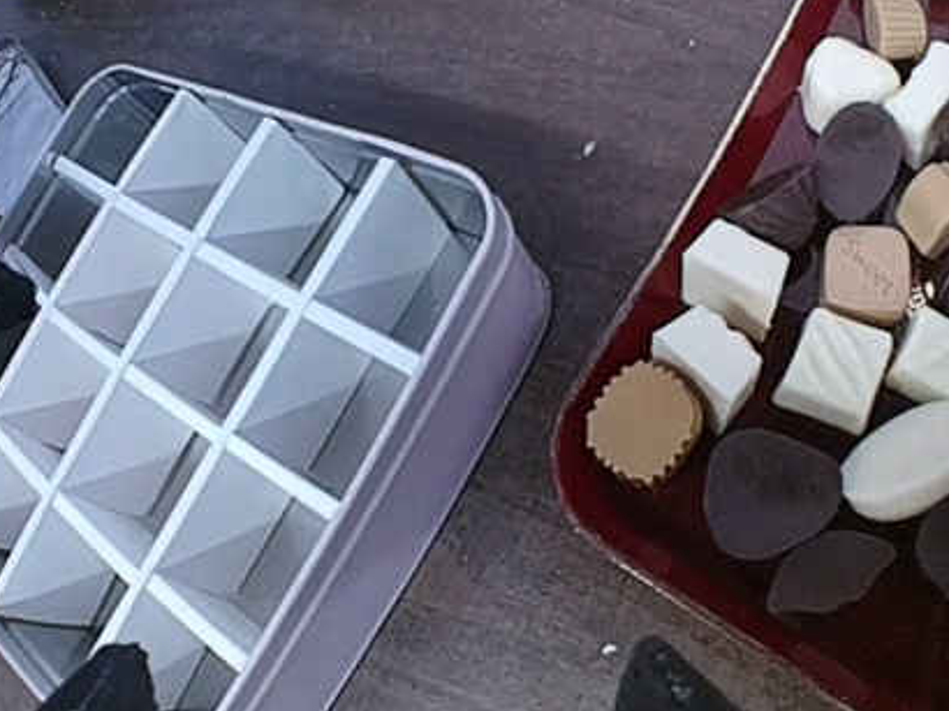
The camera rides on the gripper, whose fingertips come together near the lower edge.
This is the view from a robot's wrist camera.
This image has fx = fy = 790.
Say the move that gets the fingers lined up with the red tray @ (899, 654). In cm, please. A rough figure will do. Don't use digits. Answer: Right thirteen centimetres / down six centimetres
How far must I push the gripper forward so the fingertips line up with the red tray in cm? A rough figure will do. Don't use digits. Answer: Three centimetres
